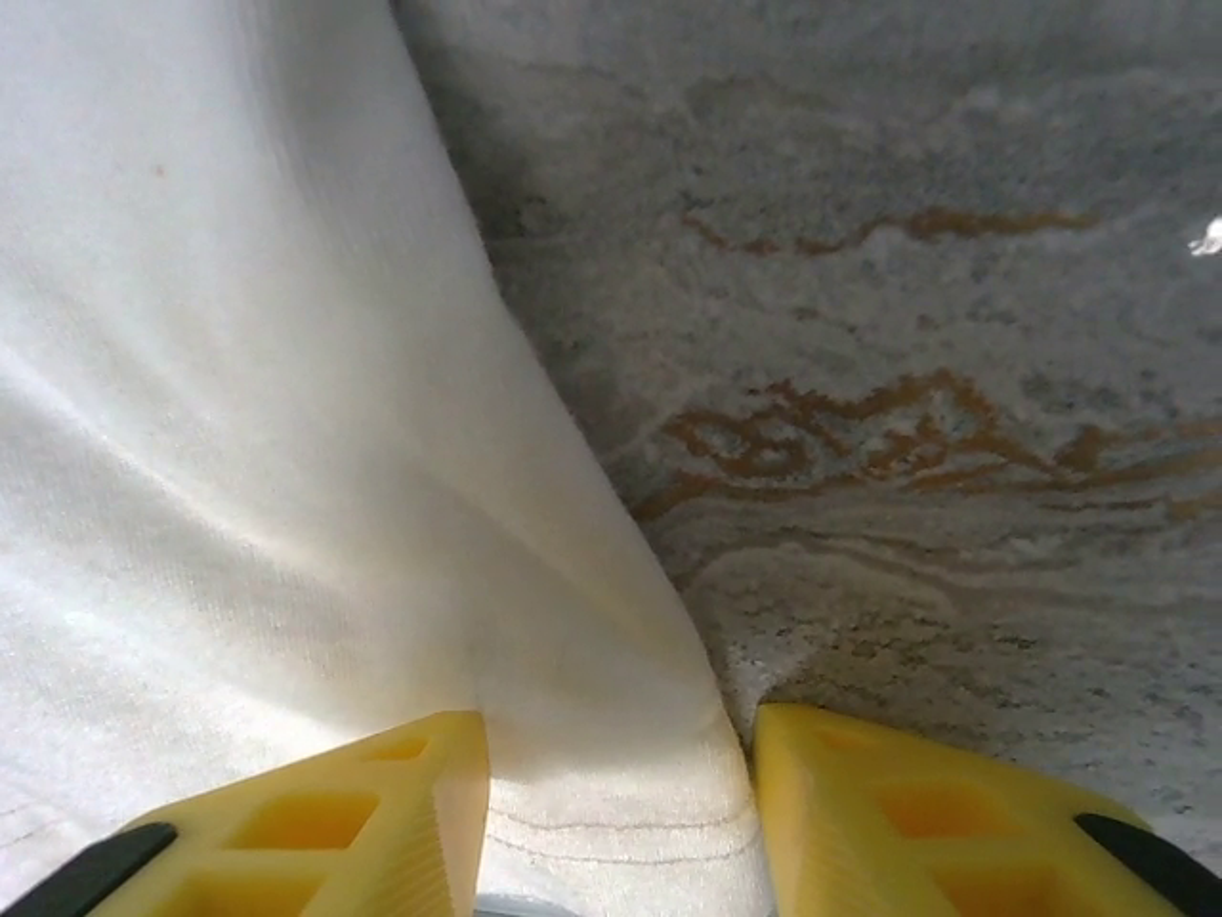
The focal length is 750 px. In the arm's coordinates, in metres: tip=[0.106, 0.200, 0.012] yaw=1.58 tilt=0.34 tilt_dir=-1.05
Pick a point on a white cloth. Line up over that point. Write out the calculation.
White cloth: at (312, 514)
Spot straight below the gripper: (622, 741)
Offset right in the picture ≈ -0.033 m
Offset up in the picture ≈ 0.033 m
Picture right, in the arm's axes = (cos(yaw), sin(yaw)) = (cos(1.58), sin(1.58)) = (-0.009, 1.000)
Picture up, in the arm's axes = (-sin(yaw), cos(yaw)) = (-1.000, -0.009)
Move = offset right * picture right + offset up * picture up = -0.033 * (-0.009, 1.000) + 0.033 * (-1.000, -0.009) = (-0.033, -0.033) m
Goal = tip + move = (0.106, 0.200) + (-0.033, -0.033) = (0.073, 0.167) m
Distance to move = sqrt((-0.033)^2 + (-0.033)^2) = 0.047 m
Lined up already (within 0.02 m)? 0.047 >= 0.02, so no
